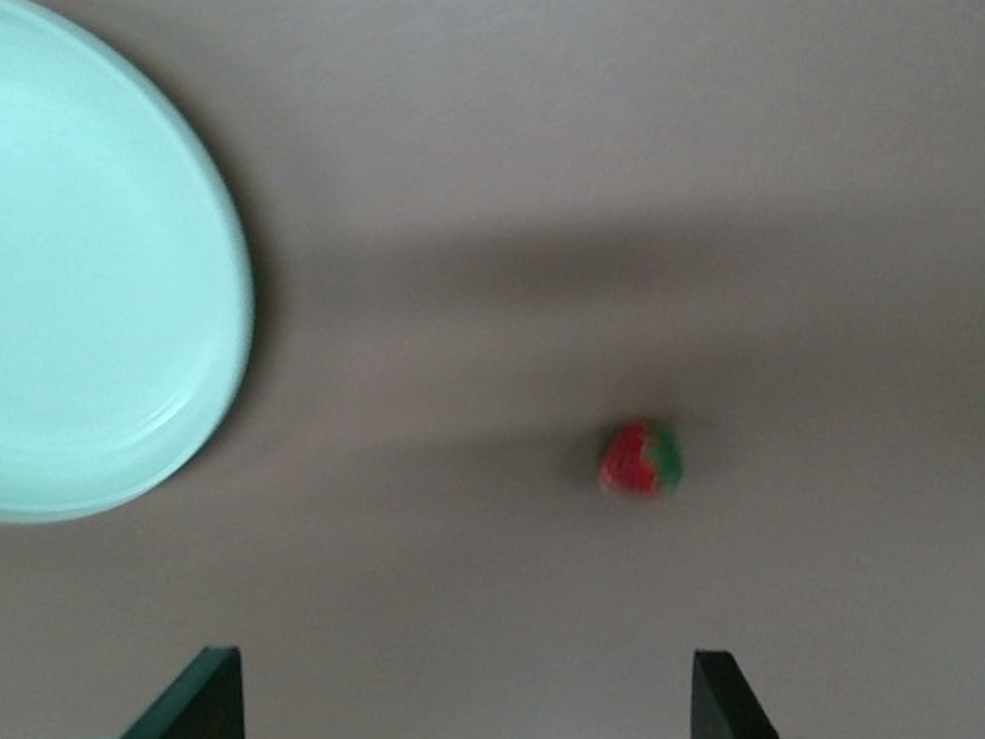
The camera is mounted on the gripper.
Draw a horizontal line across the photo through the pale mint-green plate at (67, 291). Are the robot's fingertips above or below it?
below
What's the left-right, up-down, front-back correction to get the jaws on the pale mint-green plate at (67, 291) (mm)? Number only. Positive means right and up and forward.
[-167, 84, 141]
